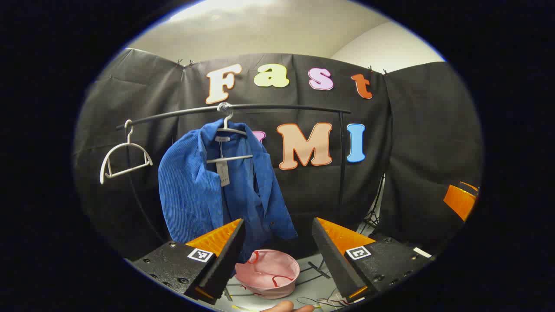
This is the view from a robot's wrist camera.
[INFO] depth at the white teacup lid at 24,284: can't see any white teacup lid
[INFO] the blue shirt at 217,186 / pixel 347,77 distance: 41.3 in
